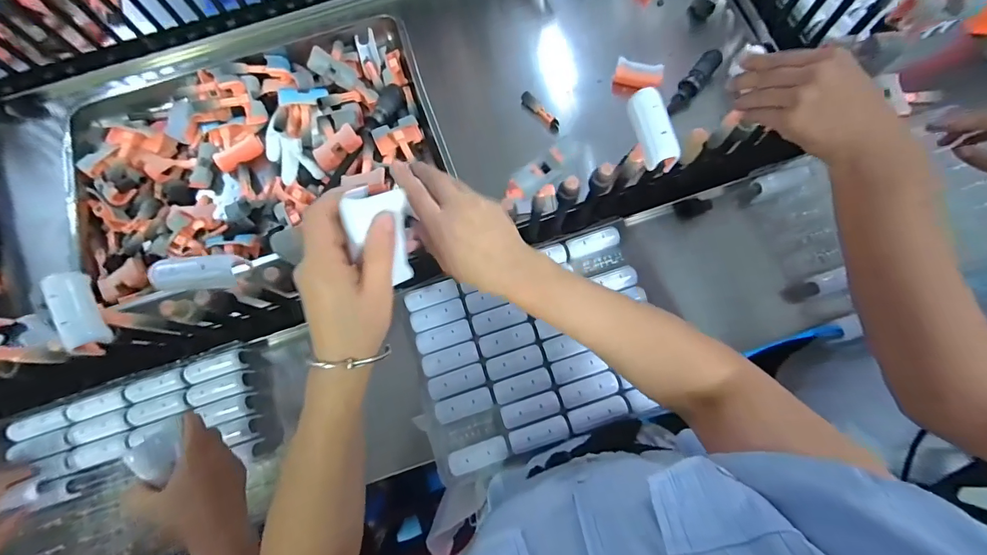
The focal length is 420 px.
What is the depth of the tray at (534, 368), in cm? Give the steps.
Edge pixels: (422, 372), (647, 299)
Actual size ≈ 32.1 cm
Size in pixels = sqrt((647 - 422)^2 + (372 - 299)^2) = 237 px
Depth = focal length * actual size / size in pixels = 420 * 32.1 / 237 = 56.9 cm
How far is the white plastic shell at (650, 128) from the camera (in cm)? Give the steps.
Edge pixels: (641, 88), (667, 170)
Actual size ≈ 8.2 cm
Size in pixels = sqrt((667 - 641)^2 + (170 - 88)^2) = 86 px
Depth = focal length * actual size / size in pixels = 420 * 8.2 / 86 = 40.0 cm
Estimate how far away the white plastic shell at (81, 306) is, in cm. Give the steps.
Edge pixels: (59, 272), (89, 344)
Actual size ≈ 7.0 cm
Size in pixels = sqrt((89 - 59)^2 + (344 - 272)^2) = 78 px
Depth = focal length * actual size / size in pixels = 420 * 7.0 / 78 = 37.7 cm
